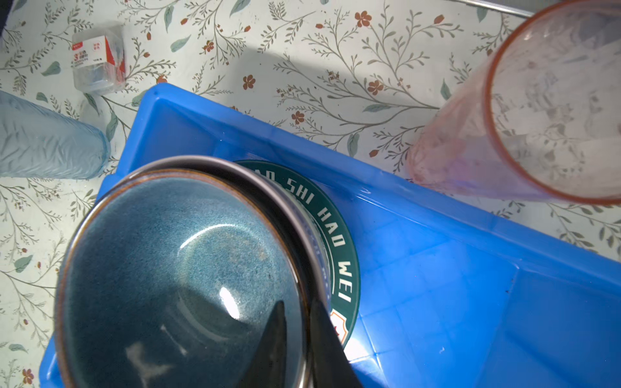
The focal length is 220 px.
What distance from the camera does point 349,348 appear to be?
222 millimetres

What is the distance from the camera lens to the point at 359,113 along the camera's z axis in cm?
24.0

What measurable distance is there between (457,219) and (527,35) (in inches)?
3.45

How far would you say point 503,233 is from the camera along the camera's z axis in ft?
0.42

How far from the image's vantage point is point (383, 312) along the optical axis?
0.721 feet

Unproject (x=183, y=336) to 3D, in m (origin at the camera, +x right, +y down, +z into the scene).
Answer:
(-0.080, 0.096, 0.151)

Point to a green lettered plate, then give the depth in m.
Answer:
(335, 241), 0.194 m

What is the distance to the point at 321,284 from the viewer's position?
0.323 feet

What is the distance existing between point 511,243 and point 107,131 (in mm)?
423

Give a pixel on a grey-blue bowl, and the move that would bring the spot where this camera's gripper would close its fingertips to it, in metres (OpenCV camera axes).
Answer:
(175,262), offset (-0.089, -0.001, 0.064)

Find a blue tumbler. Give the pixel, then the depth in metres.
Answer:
[50,140], 0.222 metres

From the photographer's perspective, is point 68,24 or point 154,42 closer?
point 154,42

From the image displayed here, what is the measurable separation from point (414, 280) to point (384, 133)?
145 millimetres

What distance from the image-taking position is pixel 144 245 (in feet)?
0.47

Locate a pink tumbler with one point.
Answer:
(537, 111)

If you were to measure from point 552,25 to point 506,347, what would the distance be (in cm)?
23.2

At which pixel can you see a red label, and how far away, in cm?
(97, 57), 26.4 cm

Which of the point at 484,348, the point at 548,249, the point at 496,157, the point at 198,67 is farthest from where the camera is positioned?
the point at 198,67

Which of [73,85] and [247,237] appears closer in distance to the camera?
[247,237]

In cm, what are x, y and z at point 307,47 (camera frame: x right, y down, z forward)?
(0.9, -15.4, 25.3)

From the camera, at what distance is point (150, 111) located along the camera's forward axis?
0.550 ft

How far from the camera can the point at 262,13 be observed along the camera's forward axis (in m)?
0.26
